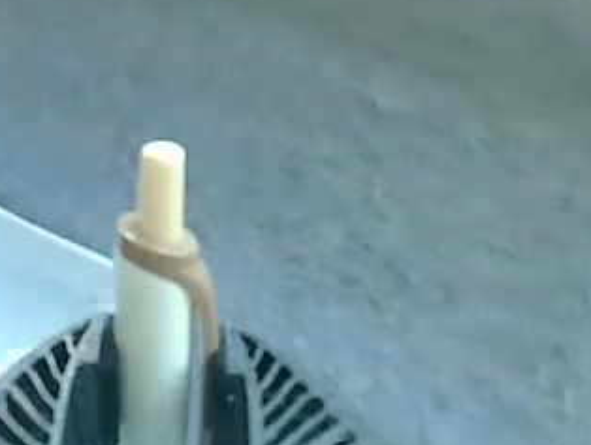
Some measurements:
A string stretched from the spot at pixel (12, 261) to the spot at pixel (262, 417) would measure 0.279m.
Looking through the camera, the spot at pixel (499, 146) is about 0.412m away.
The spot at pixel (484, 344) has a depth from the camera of 0.354m.
